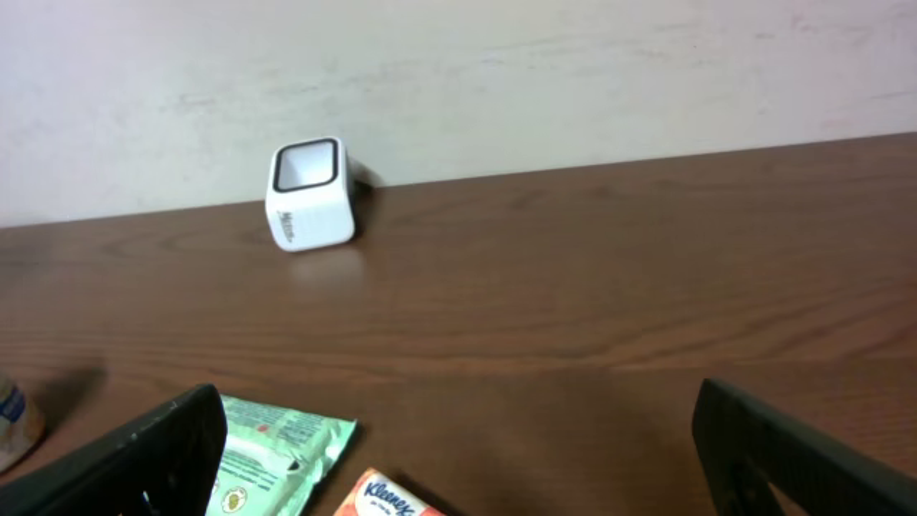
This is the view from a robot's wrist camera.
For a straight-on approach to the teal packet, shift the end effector ten centimetres left and thirteen centimetres down.
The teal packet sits twenty-six centimetres from the camera.
